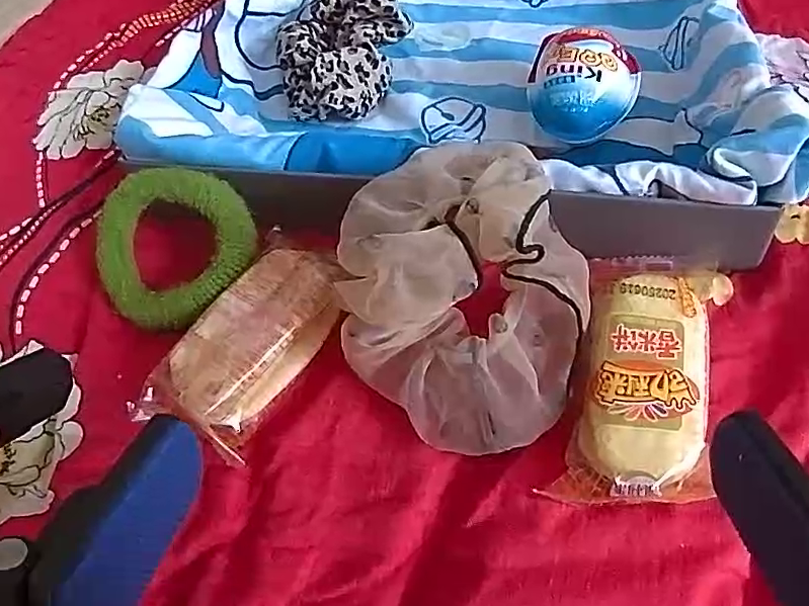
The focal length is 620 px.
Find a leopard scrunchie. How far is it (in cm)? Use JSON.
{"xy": [339, 53], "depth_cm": 31.0}
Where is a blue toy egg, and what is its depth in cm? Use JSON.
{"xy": [583, 83], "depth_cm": 26.6}
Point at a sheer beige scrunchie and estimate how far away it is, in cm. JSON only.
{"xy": [405, 240], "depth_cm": 19.8}
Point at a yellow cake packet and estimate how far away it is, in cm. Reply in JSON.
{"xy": [643, 381], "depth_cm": 18.9}
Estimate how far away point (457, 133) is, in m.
0.302
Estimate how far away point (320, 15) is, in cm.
33.2
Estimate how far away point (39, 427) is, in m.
0.226
